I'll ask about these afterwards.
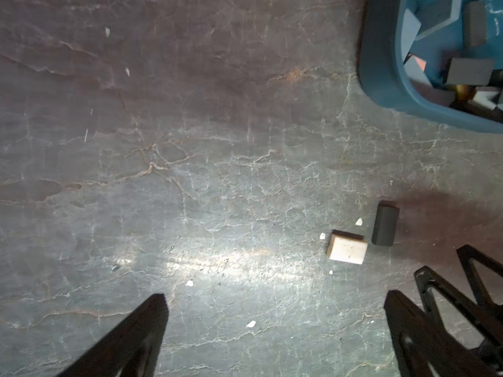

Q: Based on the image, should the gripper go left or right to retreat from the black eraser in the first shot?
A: left
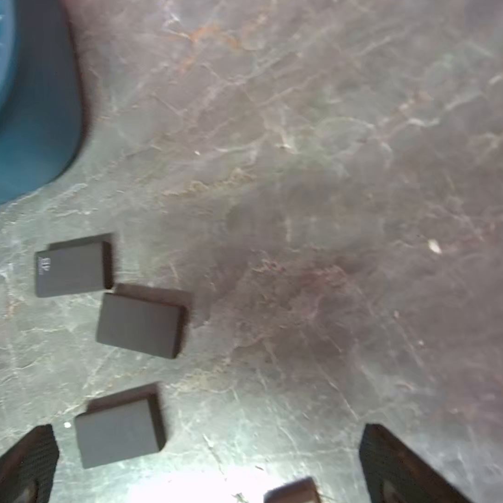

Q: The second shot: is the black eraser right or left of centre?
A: left
